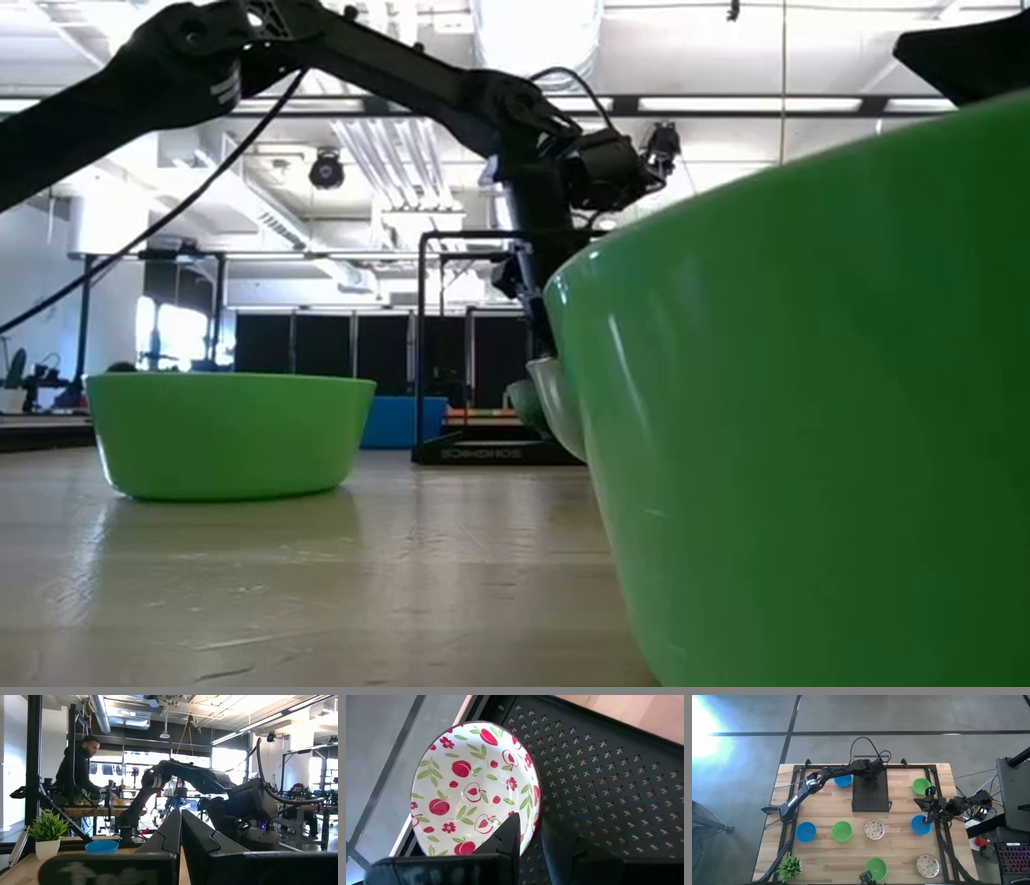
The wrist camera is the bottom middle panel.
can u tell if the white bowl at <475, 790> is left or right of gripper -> left
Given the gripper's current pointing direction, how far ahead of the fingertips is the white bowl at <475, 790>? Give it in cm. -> 6.9 cm
